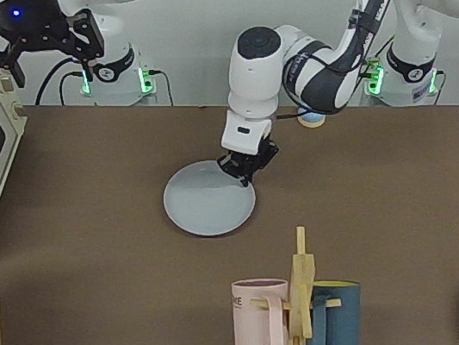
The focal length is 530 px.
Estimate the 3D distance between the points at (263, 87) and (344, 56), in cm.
14.1
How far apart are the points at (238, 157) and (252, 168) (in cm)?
6.0
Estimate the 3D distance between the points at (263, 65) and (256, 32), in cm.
5.9
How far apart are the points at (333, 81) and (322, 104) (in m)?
0.044
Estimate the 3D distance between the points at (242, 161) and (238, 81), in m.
0.212
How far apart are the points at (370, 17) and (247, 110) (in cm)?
24.8
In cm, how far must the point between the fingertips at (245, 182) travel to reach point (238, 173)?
5.3
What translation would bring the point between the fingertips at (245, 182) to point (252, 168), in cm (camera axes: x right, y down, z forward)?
1.8, -2.6, -4.9
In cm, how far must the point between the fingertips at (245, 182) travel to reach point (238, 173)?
6.4
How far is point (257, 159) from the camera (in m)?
1.041
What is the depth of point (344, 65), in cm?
85.1
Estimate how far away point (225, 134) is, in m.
0.910
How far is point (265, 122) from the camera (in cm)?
91.7
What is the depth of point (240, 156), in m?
1.016
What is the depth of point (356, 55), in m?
0.853
